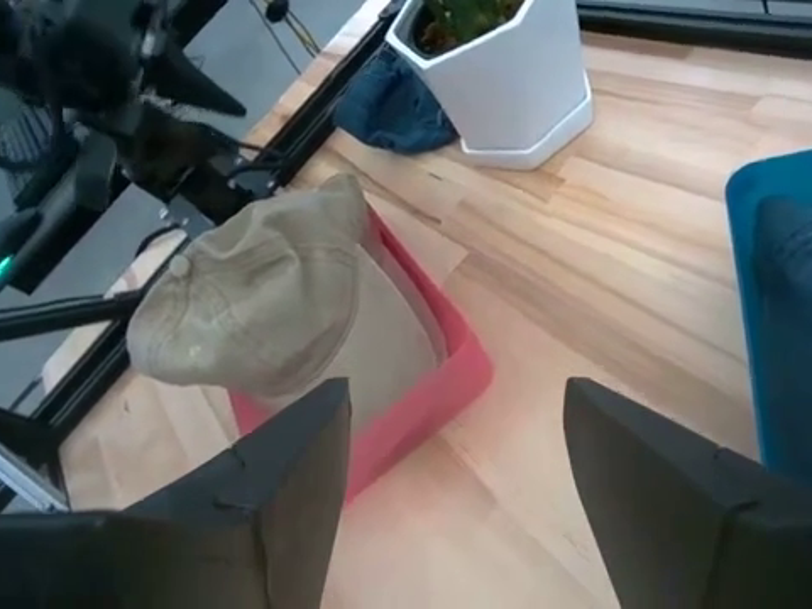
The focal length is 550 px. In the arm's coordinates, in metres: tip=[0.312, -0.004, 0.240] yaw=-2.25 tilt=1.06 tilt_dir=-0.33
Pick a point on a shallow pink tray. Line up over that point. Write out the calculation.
Shallow pink tray: pixel (450, 388)
Where the gripper would land: (684, 578)
Error right in the picture ≈ -0.111 m
Error up in the picture ≈ 0.121 m
Picture right, in the arm's axes = (cos(yaw), sin(yaw)) = (cos(-2.25), sin(-2.25)) = (-0.628, -0.778)
Picture up, in the arm's axes = (-sin(yaw), cos(yaw)) = (0.778, -0.628)
Move = error right × picture right + error up × picture up = -0.111 × (-0.628, -0.778) + 0.121 × (0.778, -0.628) = (0.164, 0.010) m
Goal = tip + move = (0.312, -0.004) + (0.164, 0.010) = (0.476, 0.006) m
Distance to move = √(0.164² + 0.010²) = 0.164 m
Already lined up (within 0.02 m)? 0.164 ≥ 0.02, so no
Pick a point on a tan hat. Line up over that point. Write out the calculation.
Tan hat: pixel (285, 307)
Where the gripper would land: (684, 578)
Error right in the picture ≈ -0.186 m
Error up in the picture ≈ 0.163 m
Picture right, in the arm's axes = (cos(yaw), sin(yaw)) = (cos(-2.25), sin(-2.25)) = (-0.628, -0.778)
Picture up, in the arm's axes = (-sin(yaw), cos(yaw)) = (0.778, -0.628)
Move = error right × picture right + error up × picture up = -0.186 × (-0.628, -0.778) + 0.163 × (0.778, -0.628) = (0.244, 0.042) m
Goal = tip + move = (0.312, -0.004) + (0.244, 0.042) = (0.556, 0.038) m
Distance to move = √(0.244² + 0.042²) = 0.248 m
Already lined up (within 0.02 m)? 0.248 ≥ 0.02, so no
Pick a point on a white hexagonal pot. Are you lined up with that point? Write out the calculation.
White hexagonal pot: pixel (506, 83)
Where the gripper would land: (684, 578)
Error right in the picture ≈ -0.022 m
Error up in the picture ≈ 0.327 m
Picture right, in the arm's axes = (cos(yaw), sin(yaw)) = (cos(-2.25), sin(-2.25)) = (-0.628, -0.778)
Picture up, in the arm's axes = (-sin(yaw), cos(yaw)) = (0.778, -0.628)
Move = error right × picture right + error up × picture up = -0.022 × (-0.628, -0.778) + 0.327 × (0.778, -0.628) = (0.268, -0.188) m
Goal = tip + move = (0.312, -0.004) + (0.268, -0.188) = (0.580, -0.192) m
Distance to move = √(0.268² + (-0.188)²) = 0.327 m
Lined up (within 0.02 m)? 0.327 ≥ 0.02, so no
